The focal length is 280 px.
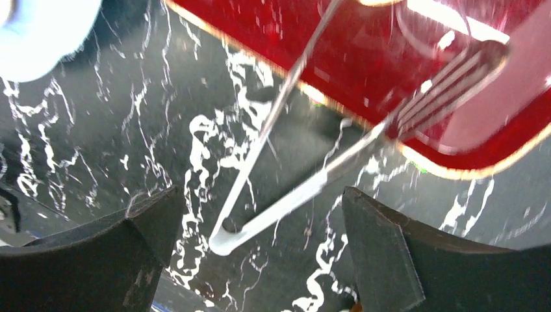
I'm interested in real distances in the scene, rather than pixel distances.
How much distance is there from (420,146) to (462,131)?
0.03 m

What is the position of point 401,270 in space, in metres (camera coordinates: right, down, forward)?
(0.036, 0.032, 0.081)

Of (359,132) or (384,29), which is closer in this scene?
(384,29)

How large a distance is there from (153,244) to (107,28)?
0.612ft

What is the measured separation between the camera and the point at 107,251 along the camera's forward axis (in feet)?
0.27

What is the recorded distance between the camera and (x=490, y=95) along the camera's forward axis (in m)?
0.16

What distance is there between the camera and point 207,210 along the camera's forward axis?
26.4cm

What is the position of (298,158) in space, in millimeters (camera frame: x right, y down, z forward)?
(17, 0, 213)

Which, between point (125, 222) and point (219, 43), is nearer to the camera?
point (125, 222)

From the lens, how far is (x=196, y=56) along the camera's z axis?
7.94 inches

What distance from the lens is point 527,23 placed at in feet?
0.46

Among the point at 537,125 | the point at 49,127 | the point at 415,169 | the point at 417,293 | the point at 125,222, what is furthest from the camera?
the point at 49,127

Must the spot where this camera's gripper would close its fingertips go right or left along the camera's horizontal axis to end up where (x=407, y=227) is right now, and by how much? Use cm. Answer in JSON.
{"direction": "right", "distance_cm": 4.8}

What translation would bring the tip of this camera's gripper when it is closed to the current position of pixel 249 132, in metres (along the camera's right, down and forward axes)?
(-0.012, -0.037, 0.066)

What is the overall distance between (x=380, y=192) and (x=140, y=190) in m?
0.22

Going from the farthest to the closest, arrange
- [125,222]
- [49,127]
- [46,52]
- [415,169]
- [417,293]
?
1. [49,127]
2. [46,52]
3. [415,169]
4. [125,222]
5. [417,293]

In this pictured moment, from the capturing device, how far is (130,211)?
0.342 feet

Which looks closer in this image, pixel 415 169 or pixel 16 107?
pixel 415 169

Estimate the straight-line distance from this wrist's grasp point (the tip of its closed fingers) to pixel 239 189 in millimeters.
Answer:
96

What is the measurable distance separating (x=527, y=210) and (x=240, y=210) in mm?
207

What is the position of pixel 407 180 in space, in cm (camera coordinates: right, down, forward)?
(9.1, 1.5, 19.4)

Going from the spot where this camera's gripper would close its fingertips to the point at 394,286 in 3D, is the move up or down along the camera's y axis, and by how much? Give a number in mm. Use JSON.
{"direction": "down", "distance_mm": 21}

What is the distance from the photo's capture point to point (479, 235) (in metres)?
0.20

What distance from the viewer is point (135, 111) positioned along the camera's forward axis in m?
0.24

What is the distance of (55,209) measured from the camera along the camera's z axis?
0.34 m

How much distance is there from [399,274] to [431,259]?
0.02 meters

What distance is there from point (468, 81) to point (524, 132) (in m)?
0.04
